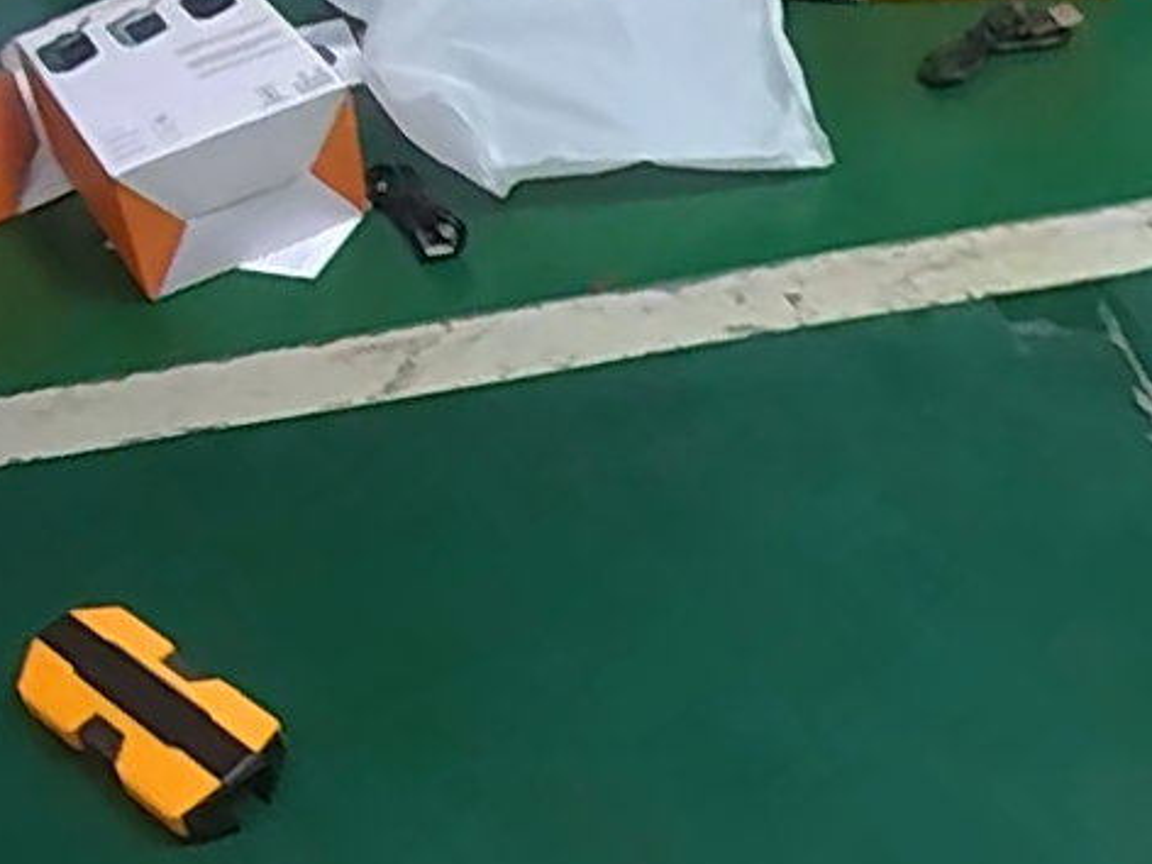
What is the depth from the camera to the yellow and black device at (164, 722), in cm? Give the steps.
Edges: (45, 625), (265, 799)
Physical span across the view ≈ 7.6 cm
Span in the image = sqrt((265 - 45)^2 + (799 - 625)^2) = 280 px
Focal length ≈ 1430 px
Distance = focal length * physical span / span in the image = 1430 * 7.6 / 280 = 38.8 cm
